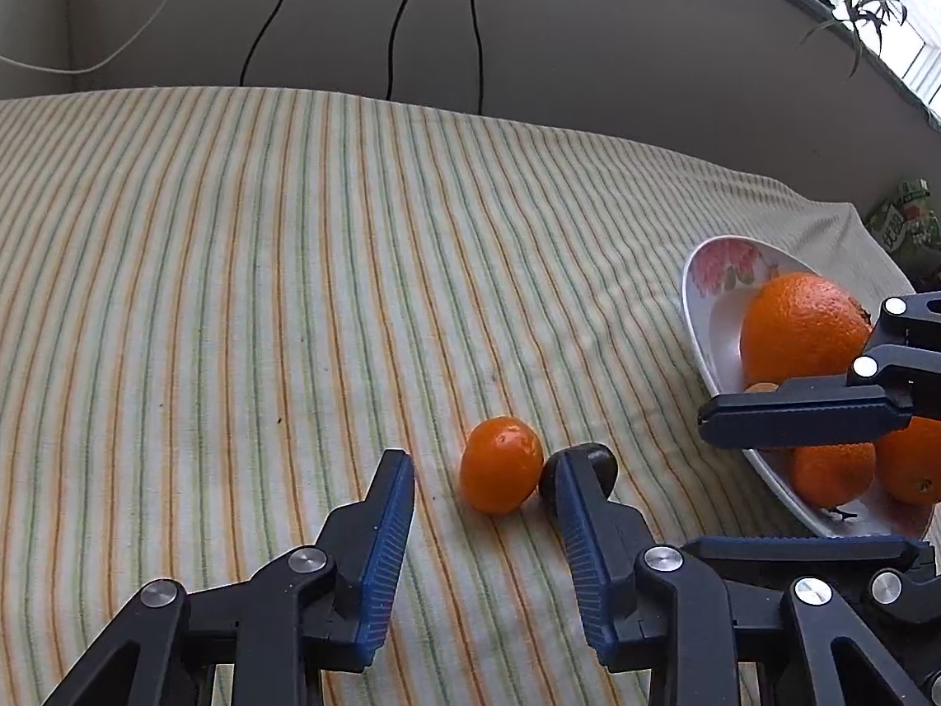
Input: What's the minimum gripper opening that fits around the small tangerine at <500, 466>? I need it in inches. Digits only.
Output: 0.9
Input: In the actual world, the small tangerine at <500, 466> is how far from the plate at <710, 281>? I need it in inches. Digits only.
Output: 5.7
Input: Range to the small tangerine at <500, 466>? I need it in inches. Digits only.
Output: 5.4
